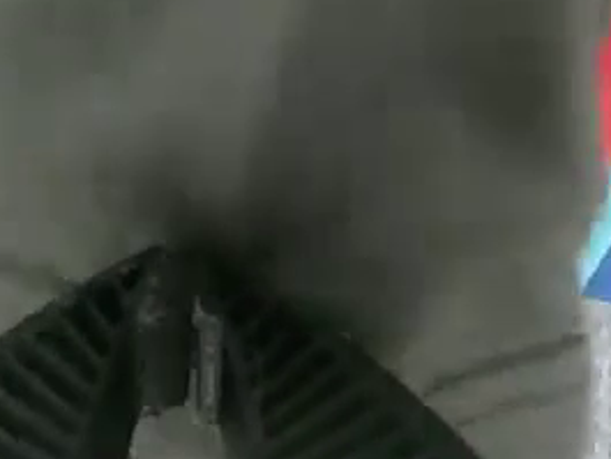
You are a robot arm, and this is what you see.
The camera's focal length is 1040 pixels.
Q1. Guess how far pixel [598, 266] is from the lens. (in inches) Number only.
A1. 6.7

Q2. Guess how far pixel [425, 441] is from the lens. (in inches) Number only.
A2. 4.0

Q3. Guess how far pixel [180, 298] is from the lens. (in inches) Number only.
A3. 4.9

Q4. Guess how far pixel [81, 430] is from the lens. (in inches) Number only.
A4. 4.0

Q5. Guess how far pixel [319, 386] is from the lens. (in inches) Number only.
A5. 4.3

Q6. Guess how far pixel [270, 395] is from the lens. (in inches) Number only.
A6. 4.2

